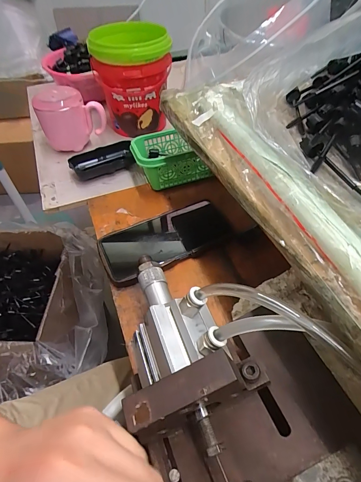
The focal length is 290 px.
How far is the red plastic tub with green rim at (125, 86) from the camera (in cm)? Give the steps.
Endpoints: (132, 21), (132, 138)
Physical size: about 21.4 cm
Size in the image = 138 - 21 = 117 px
Distance from the camera = focal length * physical size / size in the image = 290 * 21.4 / 117 = 53.0 cm
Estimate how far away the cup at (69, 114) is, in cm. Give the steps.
Endpoints: (36, 116), (106, 116)
Physical size: about 12.3 cm
Size in the image = 106 - 36 = 70 px
Distance from the camera = focal length * physical size / size in the image = 290 * 12.3 / 70 = 51.0 cm
